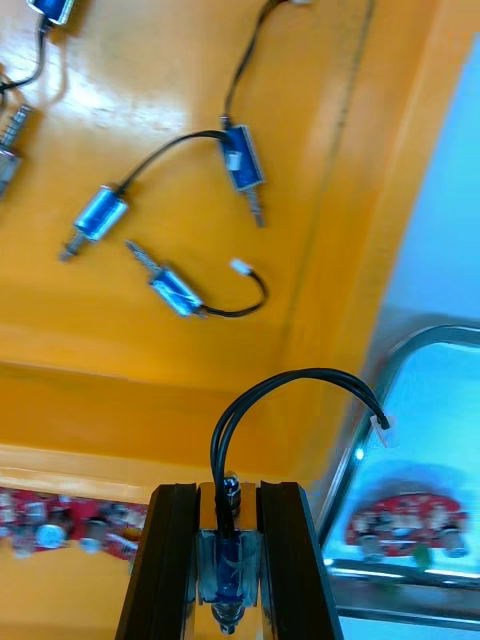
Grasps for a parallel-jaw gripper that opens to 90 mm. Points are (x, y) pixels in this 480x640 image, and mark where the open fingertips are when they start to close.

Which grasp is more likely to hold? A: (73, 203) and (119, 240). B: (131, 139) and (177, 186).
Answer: A

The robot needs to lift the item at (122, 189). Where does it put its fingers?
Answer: [[69, 200], [122, 246]]

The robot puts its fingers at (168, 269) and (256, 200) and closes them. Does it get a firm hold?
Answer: No

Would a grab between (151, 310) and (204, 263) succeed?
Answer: Yes

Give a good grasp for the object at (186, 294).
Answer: [[150, 302], [195, 262]]

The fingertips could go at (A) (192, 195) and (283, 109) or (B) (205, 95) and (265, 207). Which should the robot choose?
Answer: A

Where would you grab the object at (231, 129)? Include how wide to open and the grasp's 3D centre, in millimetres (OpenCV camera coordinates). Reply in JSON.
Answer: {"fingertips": [[213, 192], [274, 139]], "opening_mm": 41, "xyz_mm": [7, -76, 206]}

